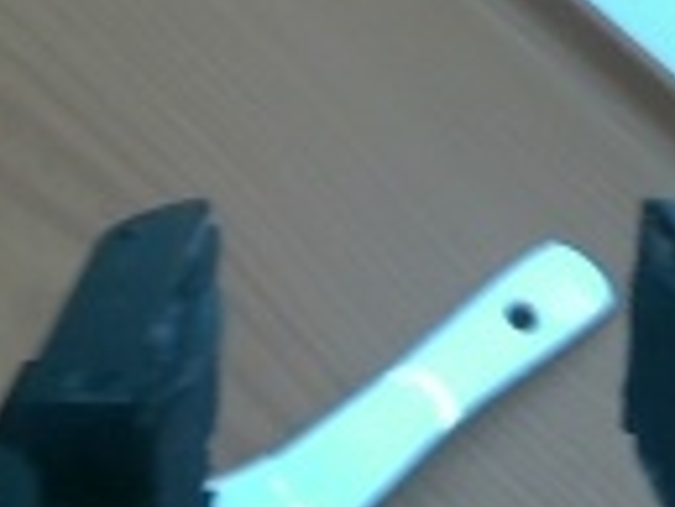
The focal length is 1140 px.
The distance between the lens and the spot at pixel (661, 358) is 95 mm.
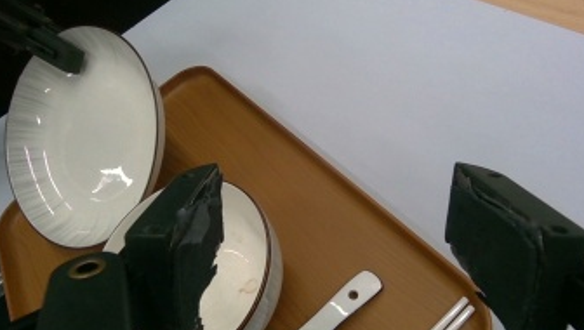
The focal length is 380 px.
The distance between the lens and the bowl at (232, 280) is 265 mm.
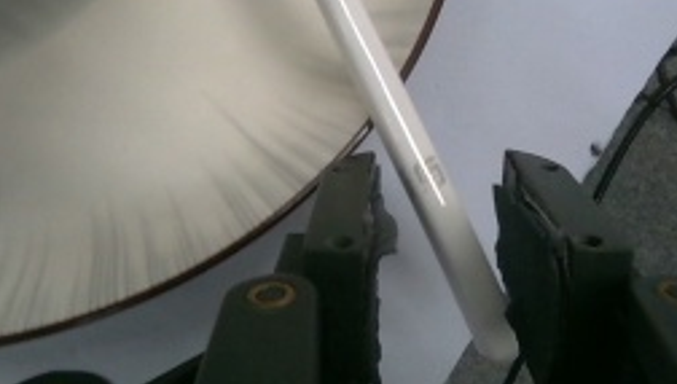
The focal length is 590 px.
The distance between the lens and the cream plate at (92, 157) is 119 mm.
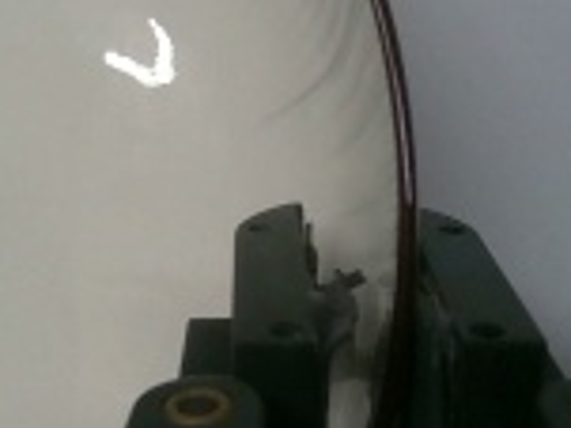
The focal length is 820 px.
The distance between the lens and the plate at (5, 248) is 151 mm.
